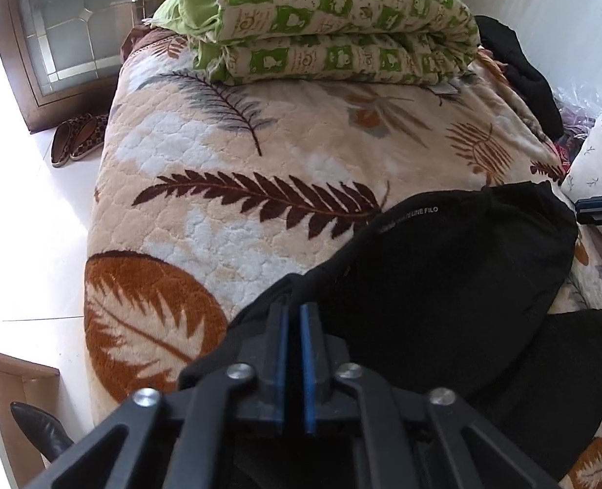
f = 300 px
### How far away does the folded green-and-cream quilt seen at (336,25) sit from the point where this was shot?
0.274 metres

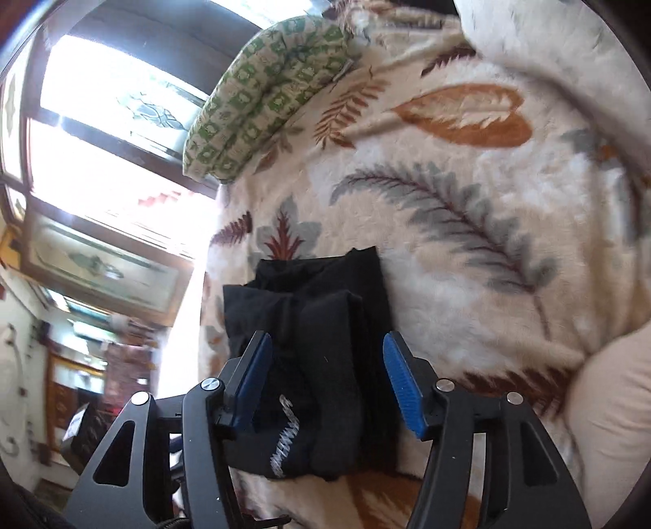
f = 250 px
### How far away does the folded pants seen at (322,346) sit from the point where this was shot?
0.165 metres

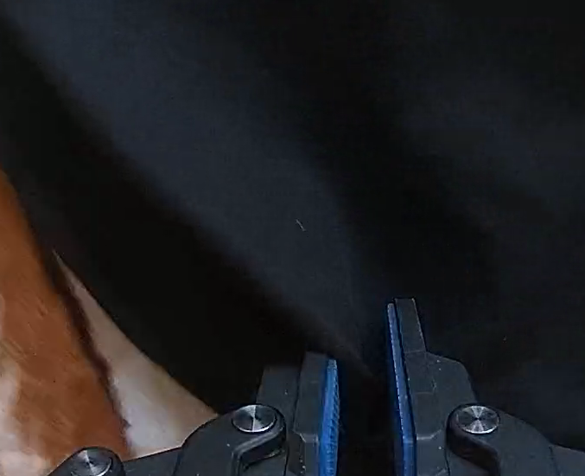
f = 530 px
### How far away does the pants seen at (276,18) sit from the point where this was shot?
0.121 metres

